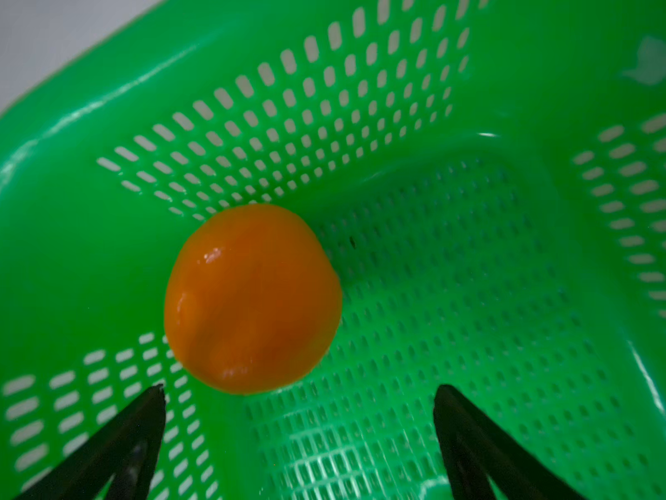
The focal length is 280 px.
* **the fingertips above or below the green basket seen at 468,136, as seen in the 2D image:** below
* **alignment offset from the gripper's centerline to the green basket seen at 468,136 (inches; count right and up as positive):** (3.3, 2.8)
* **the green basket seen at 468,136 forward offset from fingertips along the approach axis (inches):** 3.4
